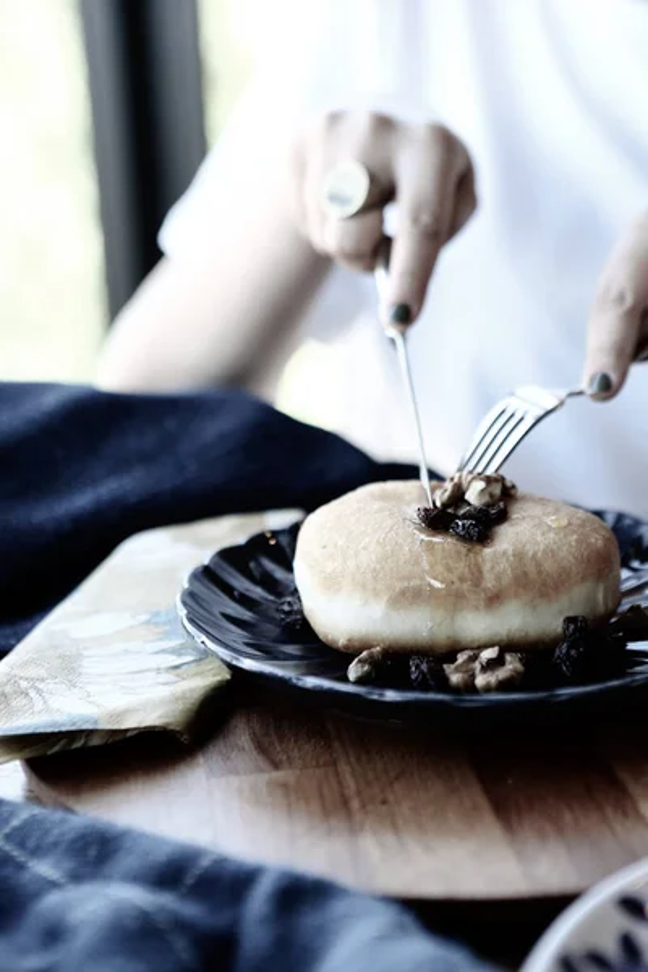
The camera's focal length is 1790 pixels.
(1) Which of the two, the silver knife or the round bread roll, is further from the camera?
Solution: That would be the silver knife.
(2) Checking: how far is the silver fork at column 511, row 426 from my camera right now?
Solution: 62.3 centimetres.
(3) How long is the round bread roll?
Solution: Around 9.7 centimetres long.
